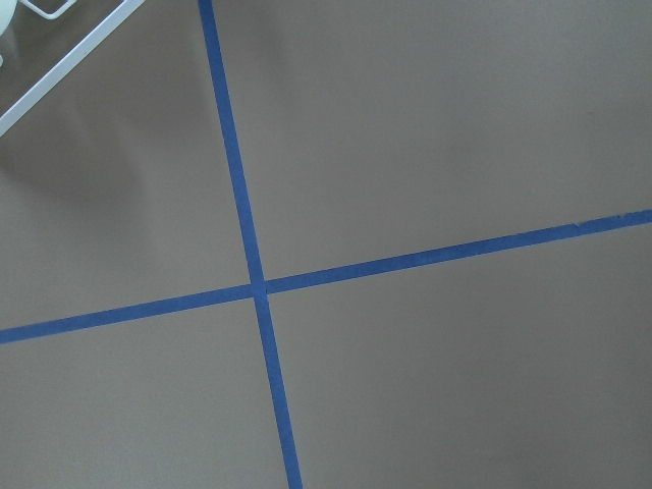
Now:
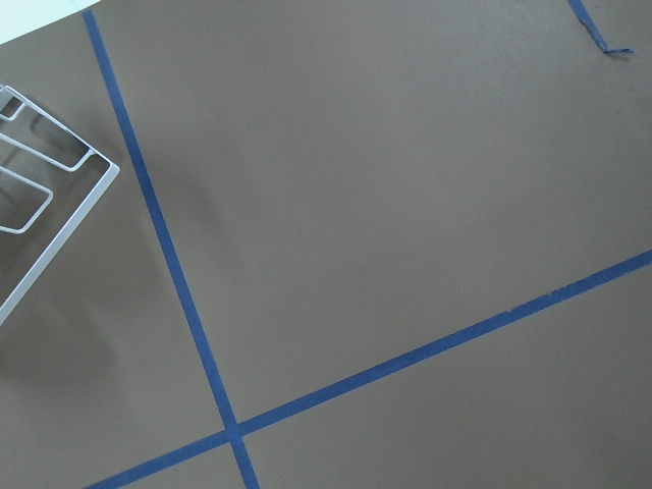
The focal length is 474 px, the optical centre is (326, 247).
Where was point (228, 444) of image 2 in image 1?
[251, 299]
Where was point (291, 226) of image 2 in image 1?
[363, 80]
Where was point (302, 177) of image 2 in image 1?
[386, 26]
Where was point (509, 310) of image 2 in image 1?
[577, 223]
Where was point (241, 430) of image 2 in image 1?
[268, 288]
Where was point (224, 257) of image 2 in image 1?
[281, 99]
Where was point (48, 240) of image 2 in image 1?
[80, 36]
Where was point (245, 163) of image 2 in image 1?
out of view
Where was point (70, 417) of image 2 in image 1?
[84, 238]
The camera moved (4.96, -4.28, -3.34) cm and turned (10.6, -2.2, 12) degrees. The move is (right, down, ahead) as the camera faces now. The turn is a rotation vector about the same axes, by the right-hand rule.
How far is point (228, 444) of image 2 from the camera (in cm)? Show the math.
Match in image 1: (251, 299)
Lens distortion: small
With the camera's turn undone = (251, 299) rotated by (-10.6, 2.2, -12) degrees = (289, 403)
Shift in x = 289 - 228 = 61 px
Pixels from centre = 289 - 326 = -37 px
Depth = (focal length * move right - pixels from centre * move ahead) / shift = (474 * 4.96 - (-37) * (-3.34)) / 61 = (2351.04 - 123.58) / 61 = 2227.46 / 61 = 36.5 cm
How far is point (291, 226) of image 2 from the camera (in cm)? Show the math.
Match in image 1: (363, 80)
Lens distortion: small
With the camera's turn undone = (363, 80) rotated by (-10.6, 2.2, -12) degrees = (354, 167)
Shift in x = 354 - 291 = 63 px
Pixels from centre = 354 - 326 = 28 px
Depth = (focal length * move right - pixels from centre * move ahead) / shift = (474 * 4.96 - 28 * (-3.34)) / 63 = (2351.04 - (-93.52)) / 63 = 2444.56 / 63 = 38.8 cm
